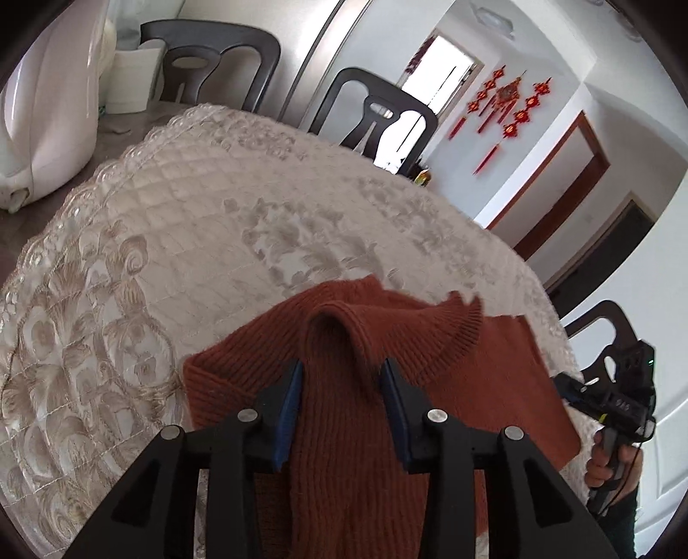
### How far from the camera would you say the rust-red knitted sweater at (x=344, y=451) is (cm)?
Depth: 9.7 cm.

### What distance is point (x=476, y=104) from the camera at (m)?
That's 2.208 m.

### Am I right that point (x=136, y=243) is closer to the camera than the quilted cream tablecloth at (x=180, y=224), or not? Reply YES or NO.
YES.

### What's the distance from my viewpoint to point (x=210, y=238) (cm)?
Point (x=210, y=238) sits about 16.7 cm away.

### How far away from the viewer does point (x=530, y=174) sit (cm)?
170.7 cm from the camera.

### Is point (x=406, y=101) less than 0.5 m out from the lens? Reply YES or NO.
NO.

